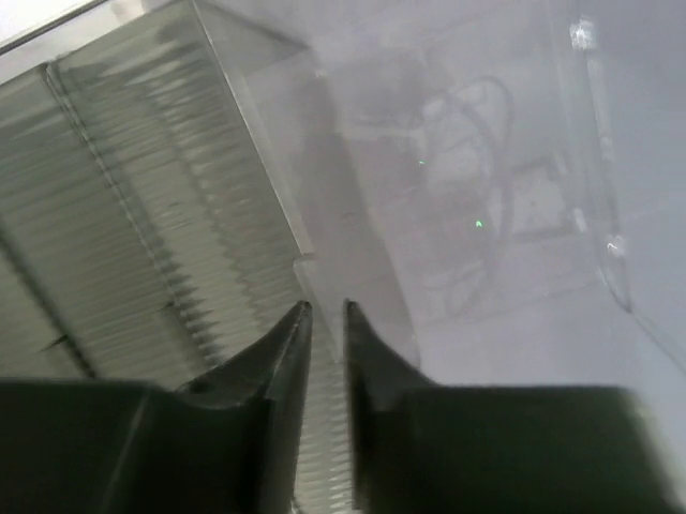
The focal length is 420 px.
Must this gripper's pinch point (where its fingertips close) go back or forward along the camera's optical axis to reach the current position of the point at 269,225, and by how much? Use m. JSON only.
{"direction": "back", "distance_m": 0.020}

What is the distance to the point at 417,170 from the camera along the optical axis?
31.4 centimetres

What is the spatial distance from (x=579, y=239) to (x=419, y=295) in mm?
135

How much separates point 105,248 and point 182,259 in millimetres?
26

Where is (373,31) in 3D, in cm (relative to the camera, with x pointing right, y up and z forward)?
(2.1, 15.8, 28.5)

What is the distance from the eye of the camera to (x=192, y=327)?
0.477 ft

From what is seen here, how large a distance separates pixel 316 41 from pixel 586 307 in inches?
12.16

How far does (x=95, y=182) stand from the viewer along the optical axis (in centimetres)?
12.7

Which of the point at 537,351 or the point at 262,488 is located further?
the point at 537,351

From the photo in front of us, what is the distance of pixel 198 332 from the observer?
0.146 m

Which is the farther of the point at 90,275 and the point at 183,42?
the point at 90,275

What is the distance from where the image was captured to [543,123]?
29.9 centimetres

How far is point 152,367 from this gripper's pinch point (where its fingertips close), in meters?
0.068

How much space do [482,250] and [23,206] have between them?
0.975 feet

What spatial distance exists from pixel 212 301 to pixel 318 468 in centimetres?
9.0

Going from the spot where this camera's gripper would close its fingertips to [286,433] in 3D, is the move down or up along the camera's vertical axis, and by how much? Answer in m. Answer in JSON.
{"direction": "down", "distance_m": 0.019}

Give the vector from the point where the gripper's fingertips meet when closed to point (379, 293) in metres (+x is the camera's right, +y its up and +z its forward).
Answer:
(0.036, -0.008, 0.194)

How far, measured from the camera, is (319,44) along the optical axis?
0.940 ft

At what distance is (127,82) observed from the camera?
4.53 inches

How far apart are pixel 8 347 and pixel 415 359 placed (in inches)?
11.39

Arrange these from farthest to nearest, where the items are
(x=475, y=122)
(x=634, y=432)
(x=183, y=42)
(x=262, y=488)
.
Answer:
1. (x=475, y=122)
2. (x=183, y=42)
3. (x=262, y=488)
4. (x=634, y=432)

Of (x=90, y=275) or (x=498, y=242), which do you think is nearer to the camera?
(x=90, y=275)

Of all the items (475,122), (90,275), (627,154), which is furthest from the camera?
(627,154)

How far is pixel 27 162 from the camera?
12.6 cm

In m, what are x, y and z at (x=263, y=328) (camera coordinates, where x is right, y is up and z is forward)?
(-0.028, -0.022, 0.145)

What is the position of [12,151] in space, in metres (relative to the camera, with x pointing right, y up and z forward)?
(-0.100, 0.034, 0.126)

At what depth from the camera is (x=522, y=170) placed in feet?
1.018
